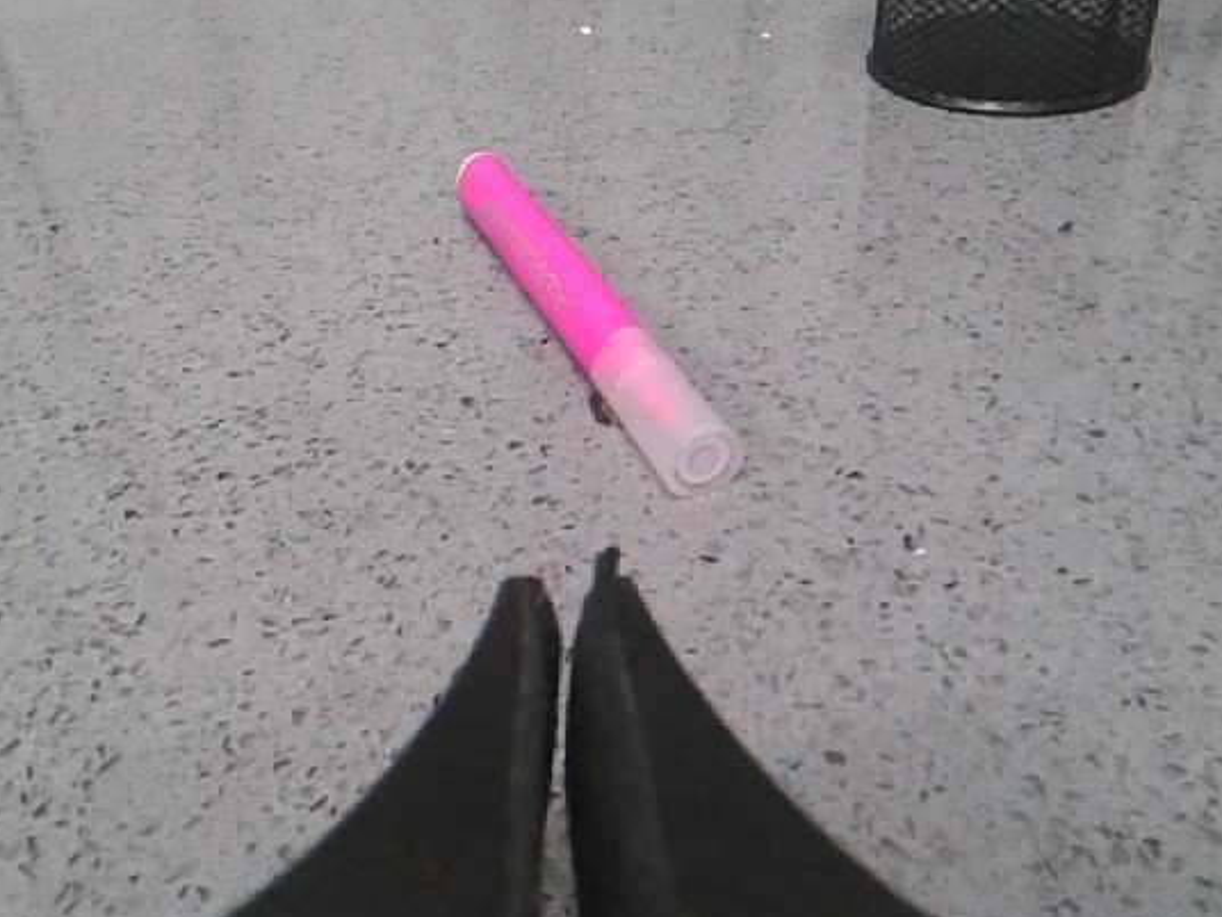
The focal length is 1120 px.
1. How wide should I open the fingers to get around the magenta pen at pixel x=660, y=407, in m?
0.015 m
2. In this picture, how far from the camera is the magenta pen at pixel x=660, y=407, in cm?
20.8 cm
